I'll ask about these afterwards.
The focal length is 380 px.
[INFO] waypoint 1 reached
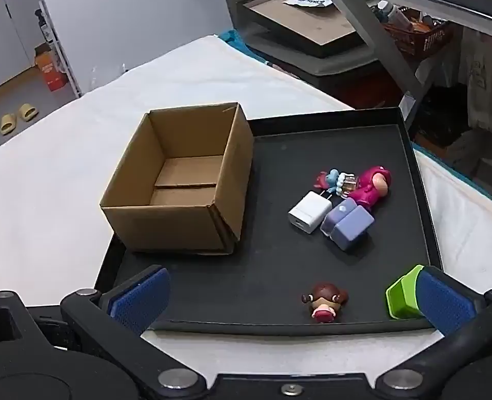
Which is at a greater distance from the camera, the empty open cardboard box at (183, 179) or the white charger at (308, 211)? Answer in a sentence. My answer is the empty open cardboard box.
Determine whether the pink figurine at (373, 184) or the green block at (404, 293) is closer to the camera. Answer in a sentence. It looks like the green block is nearer.
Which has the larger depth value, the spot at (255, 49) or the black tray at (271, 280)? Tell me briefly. Looks like the spot at (255, 49).
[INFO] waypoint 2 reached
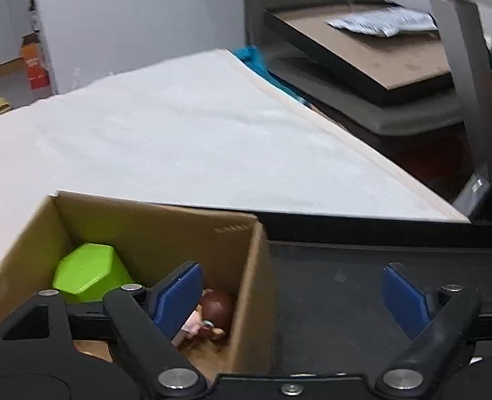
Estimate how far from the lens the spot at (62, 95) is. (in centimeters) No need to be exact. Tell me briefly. 66 cm.
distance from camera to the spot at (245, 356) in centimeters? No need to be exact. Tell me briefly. 18 cm from the camera.
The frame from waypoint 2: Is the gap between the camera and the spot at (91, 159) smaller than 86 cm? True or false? True.
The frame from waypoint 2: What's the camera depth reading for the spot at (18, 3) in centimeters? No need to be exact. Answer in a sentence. It's about 206 cm away.
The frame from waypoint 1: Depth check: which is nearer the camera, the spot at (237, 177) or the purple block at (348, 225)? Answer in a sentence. It's the purple block at (348, 225).
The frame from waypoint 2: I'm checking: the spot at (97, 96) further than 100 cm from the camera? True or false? False.
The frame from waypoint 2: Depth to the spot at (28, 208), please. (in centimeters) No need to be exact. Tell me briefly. Estimated at 41 cm.
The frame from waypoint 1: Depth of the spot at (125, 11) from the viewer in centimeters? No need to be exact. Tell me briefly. Maybe 169 cm.
